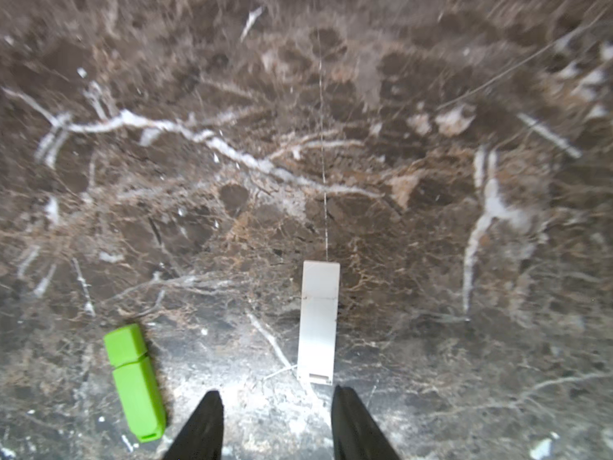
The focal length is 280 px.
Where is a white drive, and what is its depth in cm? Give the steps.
Pixel: (318, 322)
Endpoints: (299, 322), (336, 324)
Apparent size = sqrt((336 - 299)^2 + (324 - 322)^2) = 37 px
Real size: about 1.8 cm
Depth = focal length * real size / apparent size = 280 * 1.8 / 37 = 13.6 cm
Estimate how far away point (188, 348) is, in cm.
15.6
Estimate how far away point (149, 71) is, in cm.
15.3
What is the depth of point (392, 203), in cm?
13.5
